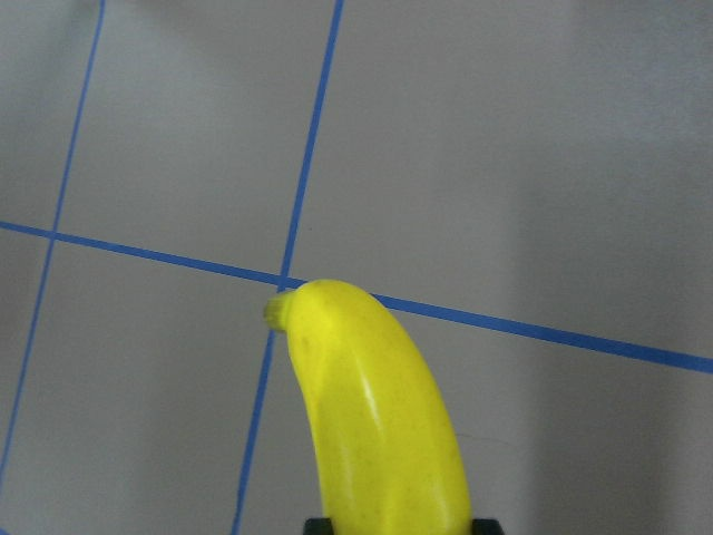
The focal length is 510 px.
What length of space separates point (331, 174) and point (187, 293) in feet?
0.707

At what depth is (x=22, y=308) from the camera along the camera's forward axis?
28.18 inches

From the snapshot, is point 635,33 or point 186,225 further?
point 186,225

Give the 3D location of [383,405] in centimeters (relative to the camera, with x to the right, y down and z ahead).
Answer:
(0.8, 3.9, 14.5)

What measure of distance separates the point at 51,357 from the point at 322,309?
64.0 cm

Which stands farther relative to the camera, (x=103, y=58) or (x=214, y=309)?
(x=103, y=58)

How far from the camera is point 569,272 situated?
0.398 meters

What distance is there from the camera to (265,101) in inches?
22.18

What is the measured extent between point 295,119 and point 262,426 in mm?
315

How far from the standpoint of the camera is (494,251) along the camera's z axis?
427mm

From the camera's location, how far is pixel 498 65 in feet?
1.467

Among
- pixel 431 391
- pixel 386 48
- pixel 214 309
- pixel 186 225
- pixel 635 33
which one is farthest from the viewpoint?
pixel 186 225

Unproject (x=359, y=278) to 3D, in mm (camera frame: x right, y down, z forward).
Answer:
(2, 12, 481)

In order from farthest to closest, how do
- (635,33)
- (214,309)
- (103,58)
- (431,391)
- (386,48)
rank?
(103,58), (214,309), (386,48), (635,33), (431,391)

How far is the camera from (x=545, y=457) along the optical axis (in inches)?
15.25

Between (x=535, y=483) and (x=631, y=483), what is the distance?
0.065 meters

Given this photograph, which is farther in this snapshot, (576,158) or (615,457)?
(576,158)

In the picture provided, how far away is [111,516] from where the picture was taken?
0.584m

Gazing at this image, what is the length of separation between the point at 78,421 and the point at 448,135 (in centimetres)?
55.2

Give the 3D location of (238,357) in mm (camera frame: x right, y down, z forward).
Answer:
(-122, 95, 532)

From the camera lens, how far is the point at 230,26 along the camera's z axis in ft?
1.984

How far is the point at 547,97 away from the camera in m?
0.424

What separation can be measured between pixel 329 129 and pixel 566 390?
325 mm
